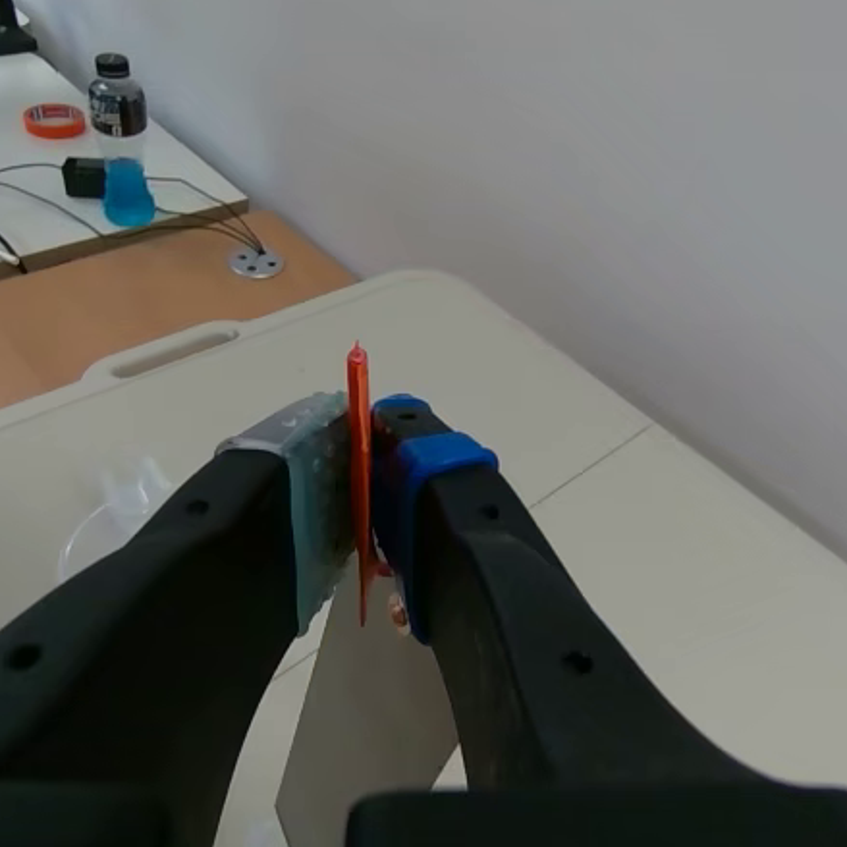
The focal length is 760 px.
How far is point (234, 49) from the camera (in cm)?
106.8
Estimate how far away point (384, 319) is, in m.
0.652
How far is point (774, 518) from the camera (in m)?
0.558
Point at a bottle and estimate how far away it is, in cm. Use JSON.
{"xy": [116, 97], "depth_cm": 93.7}
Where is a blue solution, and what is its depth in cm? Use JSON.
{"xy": [126, 193], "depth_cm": 104.0}
